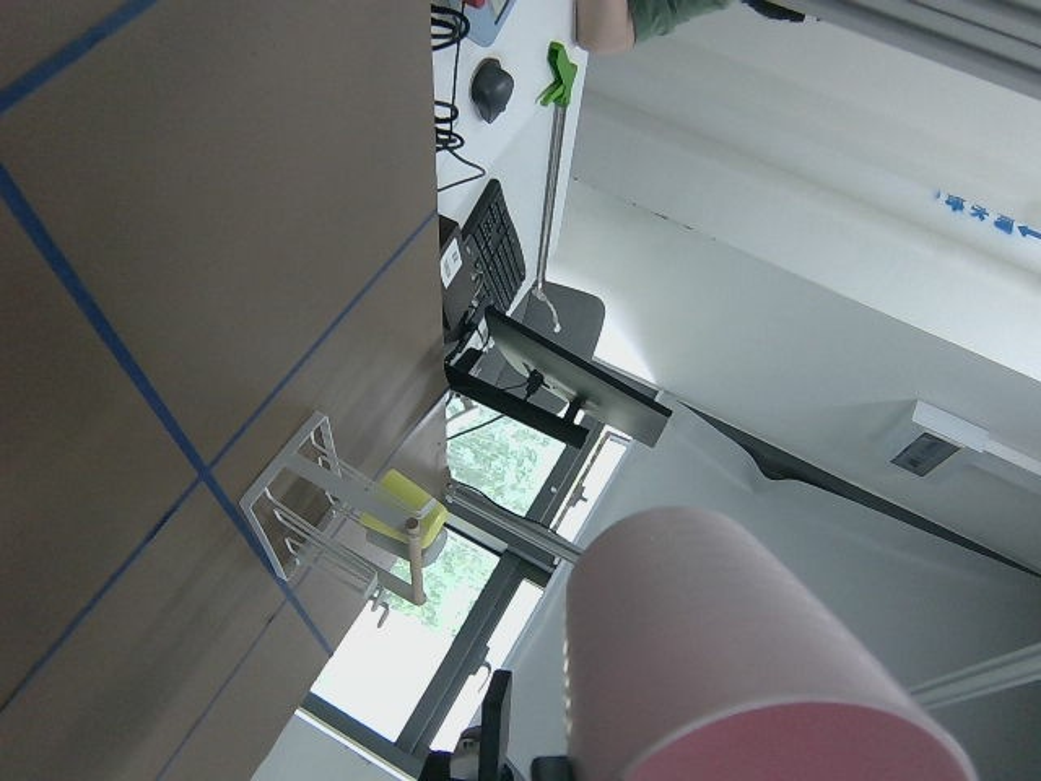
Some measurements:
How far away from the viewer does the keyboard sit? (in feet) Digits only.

4.4

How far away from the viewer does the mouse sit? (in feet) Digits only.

3.5

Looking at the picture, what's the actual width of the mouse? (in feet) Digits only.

0.2

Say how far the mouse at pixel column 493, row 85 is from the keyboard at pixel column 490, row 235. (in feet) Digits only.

1.1

